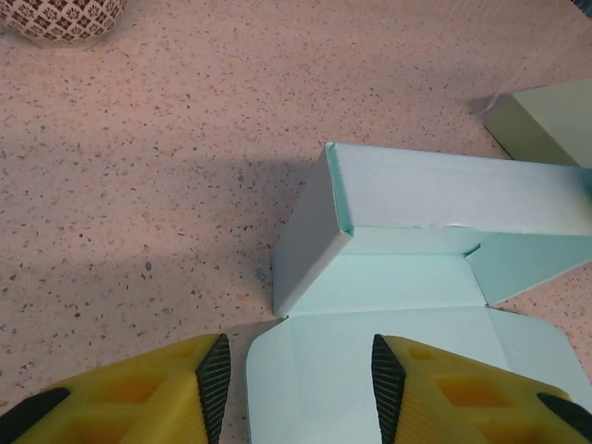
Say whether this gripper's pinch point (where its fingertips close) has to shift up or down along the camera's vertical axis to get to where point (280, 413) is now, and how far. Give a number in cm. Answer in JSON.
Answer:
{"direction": "down", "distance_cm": 6.3}

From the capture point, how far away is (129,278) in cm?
19.6

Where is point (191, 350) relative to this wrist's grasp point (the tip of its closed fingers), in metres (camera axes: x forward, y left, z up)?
(-0.014, 0.025, 0.006)

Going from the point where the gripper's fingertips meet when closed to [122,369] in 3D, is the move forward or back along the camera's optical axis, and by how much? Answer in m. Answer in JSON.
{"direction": "back", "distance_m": 0.023}

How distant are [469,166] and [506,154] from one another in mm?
224

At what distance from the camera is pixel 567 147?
303 millimetres

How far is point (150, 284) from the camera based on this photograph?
7.78 inches

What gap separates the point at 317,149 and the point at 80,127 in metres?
0.166

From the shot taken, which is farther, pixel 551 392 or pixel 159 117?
pixel 159 117

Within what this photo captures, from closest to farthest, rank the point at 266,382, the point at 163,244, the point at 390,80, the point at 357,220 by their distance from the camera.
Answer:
the point at 357,220, the point at 266,382, the point at 163,244, the point at 390,80

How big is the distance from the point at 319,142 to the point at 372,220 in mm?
169

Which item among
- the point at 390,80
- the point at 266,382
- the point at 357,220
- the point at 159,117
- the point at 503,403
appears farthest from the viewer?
the point at 390,80

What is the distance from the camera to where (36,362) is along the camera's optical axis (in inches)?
6.55

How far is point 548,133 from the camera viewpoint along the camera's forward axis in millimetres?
307

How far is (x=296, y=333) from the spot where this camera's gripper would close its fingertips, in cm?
11.5

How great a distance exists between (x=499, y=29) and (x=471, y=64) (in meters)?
0.129

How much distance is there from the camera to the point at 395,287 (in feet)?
0.777

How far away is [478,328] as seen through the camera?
0.237 metres

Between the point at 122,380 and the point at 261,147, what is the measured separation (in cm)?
21.8

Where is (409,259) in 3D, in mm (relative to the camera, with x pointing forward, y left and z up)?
(251, -79, -26)

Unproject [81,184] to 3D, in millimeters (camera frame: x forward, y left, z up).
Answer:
(217, 130, 22)

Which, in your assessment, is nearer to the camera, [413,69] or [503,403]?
[503,403]

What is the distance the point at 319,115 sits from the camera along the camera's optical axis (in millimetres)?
303

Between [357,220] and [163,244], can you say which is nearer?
[357,220]

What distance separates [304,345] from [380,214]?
10.4 cm

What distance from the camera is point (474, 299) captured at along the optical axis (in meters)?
0.248

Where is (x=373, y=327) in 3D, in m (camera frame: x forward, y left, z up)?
(0.218, -0.047, -0.065)
